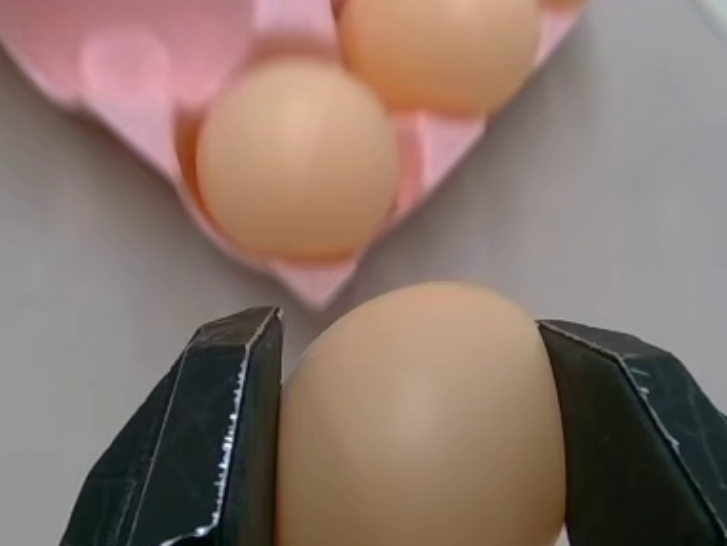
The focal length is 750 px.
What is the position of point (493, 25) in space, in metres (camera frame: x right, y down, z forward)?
(0.026, -0.050, 0.153)

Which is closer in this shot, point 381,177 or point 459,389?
point 459,389

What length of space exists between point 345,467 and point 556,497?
2.5 centimetres

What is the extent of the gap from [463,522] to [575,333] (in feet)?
0.088

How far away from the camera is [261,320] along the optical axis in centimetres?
8.8

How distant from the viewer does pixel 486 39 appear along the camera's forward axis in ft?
0.501

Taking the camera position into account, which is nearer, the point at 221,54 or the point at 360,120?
the point at 360,120

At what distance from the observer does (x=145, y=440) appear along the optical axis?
67 millimetres

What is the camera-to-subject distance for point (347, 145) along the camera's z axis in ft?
0.425

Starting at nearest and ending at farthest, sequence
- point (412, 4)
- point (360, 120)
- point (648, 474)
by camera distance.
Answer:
point (648, 474)
point (360, 120)
point (412, 4)

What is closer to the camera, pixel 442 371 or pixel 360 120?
pixel 442 371

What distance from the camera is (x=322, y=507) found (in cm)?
8.1

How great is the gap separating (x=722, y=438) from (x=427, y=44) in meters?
0.107

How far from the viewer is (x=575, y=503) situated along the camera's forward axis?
3.32 inches

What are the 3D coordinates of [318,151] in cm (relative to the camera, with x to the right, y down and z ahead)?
(-0.8, -2.1, 12.8)

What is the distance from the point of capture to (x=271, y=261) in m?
0.141

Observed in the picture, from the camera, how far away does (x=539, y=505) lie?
8.4 cm

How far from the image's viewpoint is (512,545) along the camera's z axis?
0.082 m

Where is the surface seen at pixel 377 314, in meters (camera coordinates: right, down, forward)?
(0.002, 0.005, 0.096)

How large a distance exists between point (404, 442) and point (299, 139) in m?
0.066

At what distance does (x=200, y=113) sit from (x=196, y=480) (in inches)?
3.60

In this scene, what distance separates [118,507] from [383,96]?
11.5 cm

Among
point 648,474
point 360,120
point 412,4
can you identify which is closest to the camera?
point 648,474
